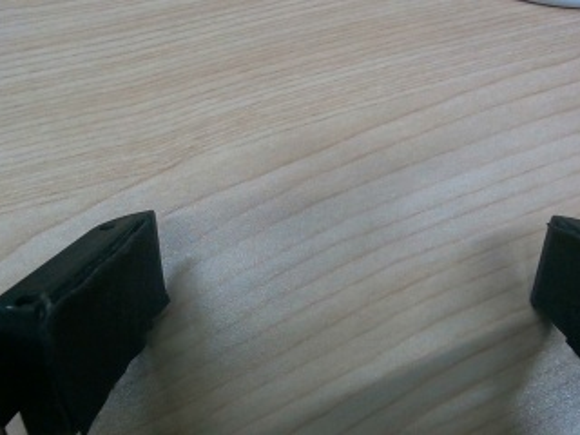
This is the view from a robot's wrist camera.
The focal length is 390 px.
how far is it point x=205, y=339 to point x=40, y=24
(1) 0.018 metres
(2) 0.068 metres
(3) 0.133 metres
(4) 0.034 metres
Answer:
(3) 0.133 metres
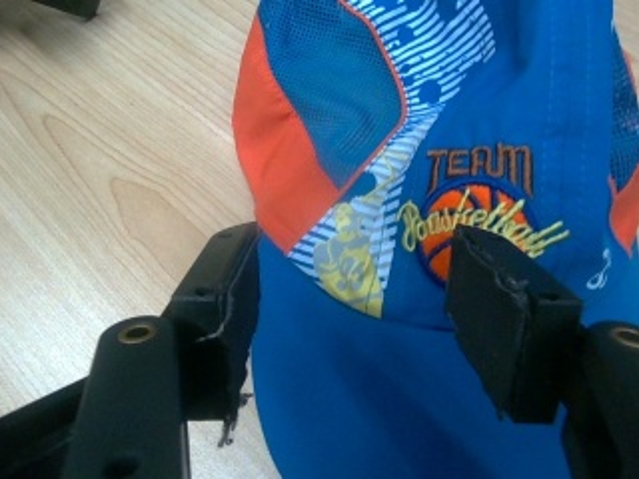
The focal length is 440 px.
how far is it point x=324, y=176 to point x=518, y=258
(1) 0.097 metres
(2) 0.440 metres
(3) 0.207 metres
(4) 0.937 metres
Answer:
(1) 0.097 metres
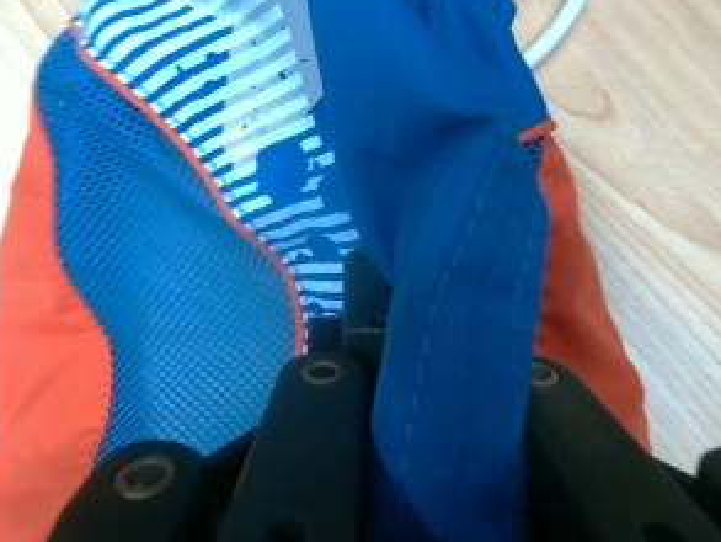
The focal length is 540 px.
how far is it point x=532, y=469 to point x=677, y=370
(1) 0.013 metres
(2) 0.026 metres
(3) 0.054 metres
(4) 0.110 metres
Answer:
(4) 0.110 metres
